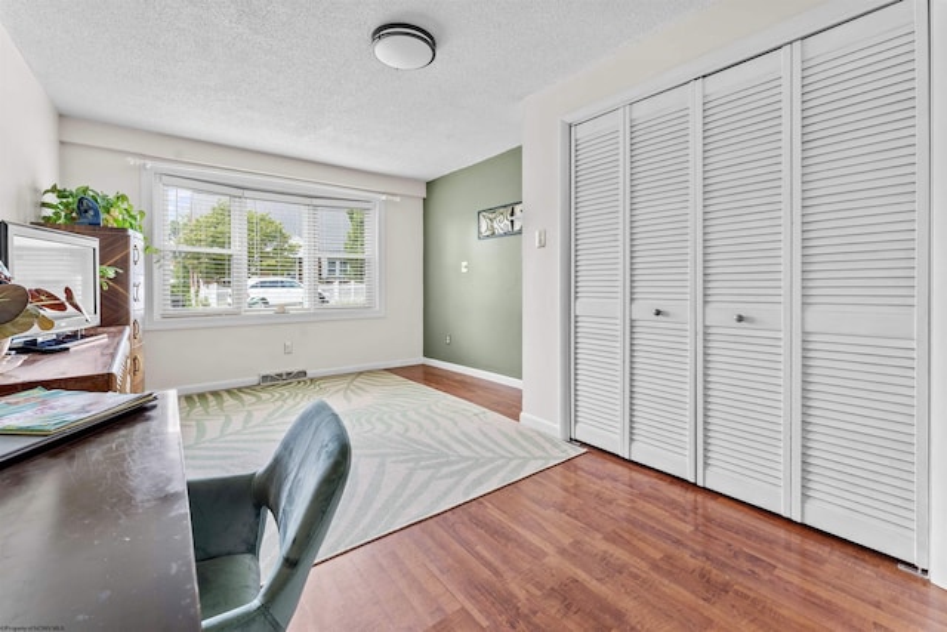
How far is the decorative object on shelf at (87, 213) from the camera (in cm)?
270.3
